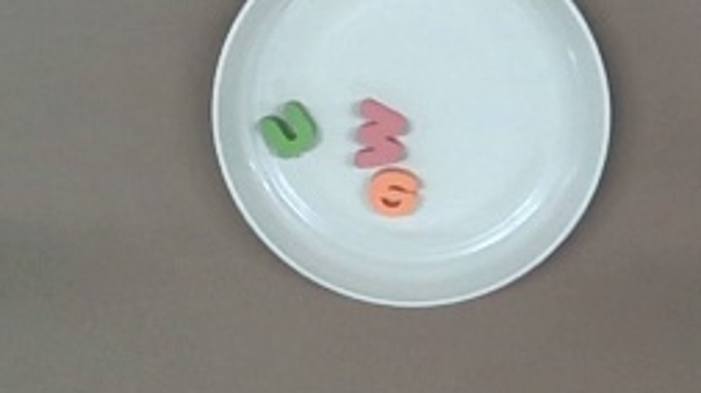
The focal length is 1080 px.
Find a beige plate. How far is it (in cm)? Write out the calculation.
Position in the image: (450, 31)
Endpoints: (211, 114), (610, 114)
Size in pixels = 610 - 211 = 399 px
True size: about 20.1 cm
Depth = focal length * true size / size in pixels = 1080 * 20.1 / 399 = 54.4 cm
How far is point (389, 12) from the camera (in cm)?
54.5
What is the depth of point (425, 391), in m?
0.594
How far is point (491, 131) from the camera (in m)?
0.557
